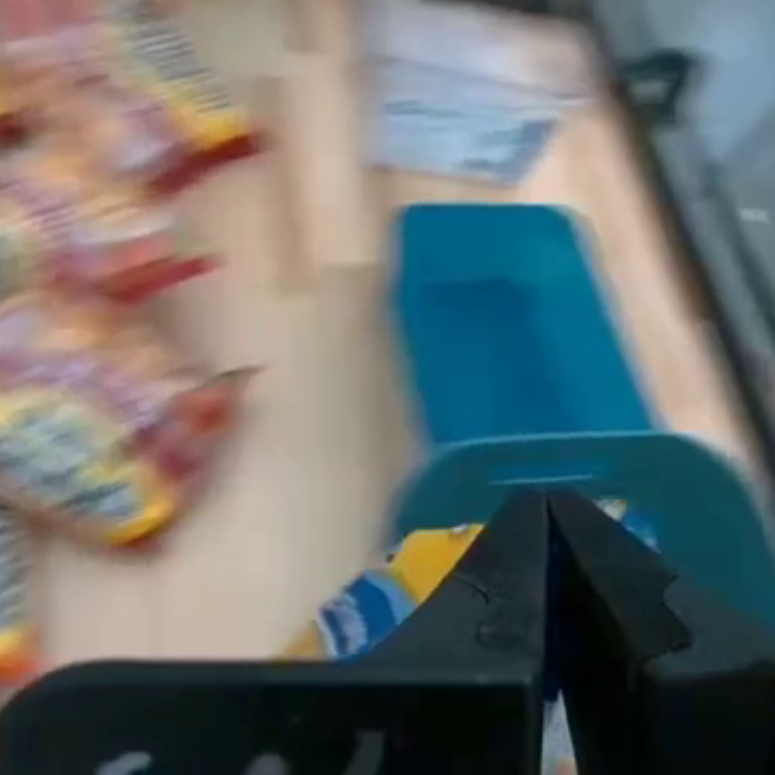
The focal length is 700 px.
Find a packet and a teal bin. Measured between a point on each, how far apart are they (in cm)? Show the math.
Packet: pixel (65, 407), depth ~ 31.1 cm
Teal bin: pixel (653, 470), depth ~ 34.7 cm
Gap across the image ~ 27.4 cm
Depth gap = 34.7 - 31.1 = 3.6 cm
Distance = sqrt(gap across the image**2 + depth gap**2) = sqrt(27.4**2 + 3.6**2) = 27.6 cm
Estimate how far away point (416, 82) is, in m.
0.44
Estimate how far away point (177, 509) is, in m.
0.36
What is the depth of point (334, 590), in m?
0.36
